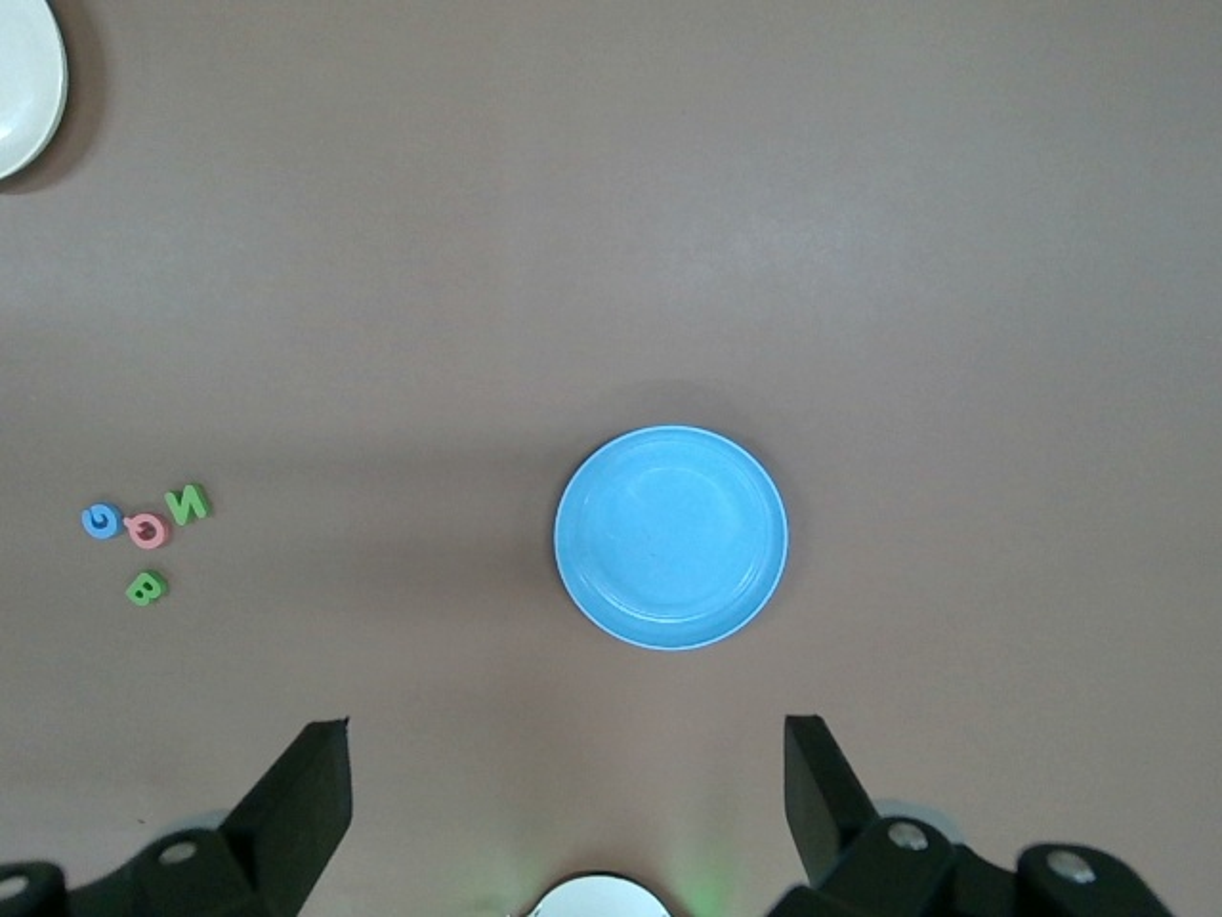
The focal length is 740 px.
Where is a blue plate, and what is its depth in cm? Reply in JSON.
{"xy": [673, 533], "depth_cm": 64.8}
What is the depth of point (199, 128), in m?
0.61
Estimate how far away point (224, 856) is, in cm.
10.3
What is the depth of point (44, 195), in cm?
62.3
